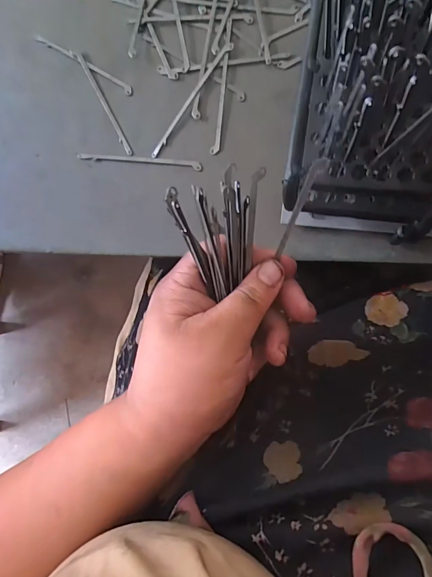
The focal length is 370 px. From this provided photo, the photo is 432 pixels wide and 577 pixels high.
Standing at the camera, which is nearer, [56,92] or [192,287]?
[192,287]

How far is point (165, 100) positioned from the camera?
31.7cm

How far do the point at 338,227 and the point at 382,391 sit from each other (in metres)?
0.120

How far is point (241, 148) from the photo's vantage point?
0.309m

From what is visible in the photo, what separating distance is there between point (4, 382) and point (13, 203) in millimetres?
679

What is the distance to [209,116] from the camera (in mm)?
310

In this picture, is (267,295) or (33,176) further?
(33,176)

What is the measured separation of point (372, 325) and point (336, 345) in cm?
4.8

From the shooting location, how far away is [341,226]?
0.276m

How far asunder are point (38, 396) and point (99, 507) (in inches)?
31.34

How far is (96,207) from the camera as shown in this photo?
322 mm

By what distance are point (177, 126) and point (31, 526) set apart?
0.297m

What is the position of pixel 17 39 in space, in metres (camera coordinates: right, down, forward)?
(-0.186, -0.233, 0.346)

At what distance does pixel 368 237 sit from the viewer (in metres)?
0.274

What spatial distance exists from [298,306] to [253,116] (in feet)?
0.594

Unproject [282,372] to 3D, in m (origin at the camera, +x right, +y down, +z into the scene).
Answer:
(0.046, 0.057, 0.251)

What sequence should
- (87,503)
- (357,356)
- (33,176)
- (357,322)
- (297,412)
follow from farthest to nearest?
(33,176)
(357,322)
(357,356)
(297,412)
(87,503)

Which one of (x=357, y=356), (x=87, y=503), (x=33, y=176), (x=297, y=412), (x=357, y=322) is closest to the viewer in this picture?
(x=87, y=503)

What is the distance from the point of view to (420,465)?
18.0 centimetres

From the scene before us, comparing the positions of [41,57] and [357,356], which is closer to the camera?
[357,356]

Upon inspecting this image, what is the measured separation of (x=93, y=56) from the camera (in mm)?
330

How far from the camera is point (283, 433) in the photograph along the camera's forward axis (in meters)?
0.220

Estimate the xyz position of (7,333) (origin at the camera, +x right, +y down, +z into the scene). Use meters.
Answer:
(-0.486, 0.105, 0.862)
